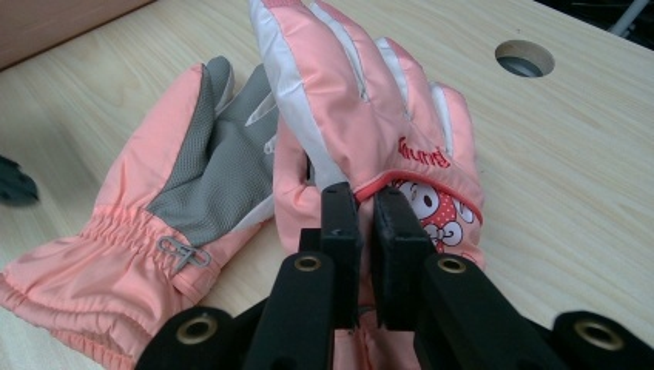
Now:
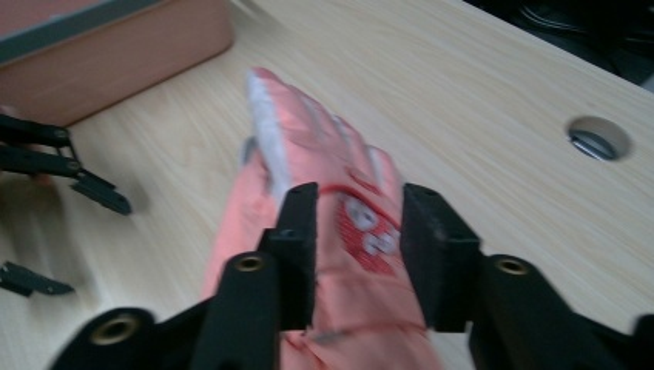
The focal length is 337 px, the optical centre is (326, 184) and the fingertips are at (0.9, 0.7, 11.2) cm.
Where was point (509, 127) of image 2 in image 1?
[443, 54]
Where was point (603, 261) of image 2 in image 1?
[525, 162]
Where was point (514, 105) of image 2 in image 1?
[448, 35]
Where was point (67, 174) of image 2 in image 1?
out of view
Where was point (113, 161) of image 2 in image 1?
[42, 106]
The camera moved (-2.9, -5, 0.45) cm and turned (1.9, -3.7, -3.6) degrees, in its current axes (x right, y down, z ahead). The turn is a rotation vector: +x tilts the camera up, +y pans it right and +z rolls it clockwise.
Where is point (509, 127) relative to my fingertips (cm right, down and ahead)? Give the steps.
Same point in image 1: (443, 54)
Lens distortion: small
With the camera's turn undone = (443, 54) rotated by (-1.9, 3.7, 3.6) degrees = (474, 72)
Parallax in y = 72 - 127 = -55 px
Pixels from centre = 72 - 184 = -112 px
Depth = (focal length · move down - pixels from centre · move ahead) / parallax = (337 · (-5) - (-112) · 0.45) / (-55) = (-1685 - (-50.4)) / (-55) = -1634.6 / (-55) = 29.7 cm
Right of the camera ≈ 16.4 cm
Down from the camera ≈ -5.1 cm
From the fingertips = (right, down, depth) - fingertips = (16.4, -5.1, 29.7) - (0.9, 0.7, 11.2) = (15.5, -5.8, 18.5) cm
Would the fingertips close on that exact spot? no
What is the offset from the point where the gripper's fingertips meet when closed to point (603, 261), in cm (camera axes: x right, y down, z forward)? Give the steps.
Same point in image 1: (525, 162)
Lens distortion: small
With the camera's turn undone = (525, 162) rotated by (-1.9, 3.7, 3.6) degrees = (556, 186)
Parallax in y = 186 - 261 = -75 px
Pixels from centre = 186 - 184 = 2 px
Depth = (focal length · move down - pixels from centre · move ahead) / parallax = (337 · (-5) - 2 · 0.45) / (-75) = (-1685 - 0.9) / (-75) = -1685.9 / (-75) = 22.5 cm
Right of the camera ≈ 18.8 cm
Down from the camera ≈ 5.2 cm
From the fingertips = (right, down, depth) - fingertips = (18.8, 5.2, 22.5) - (0.9, 0.7, 11.2) = (17.9, 4.5, 11.3) cm
Would the fingertips close on that exact spot? no
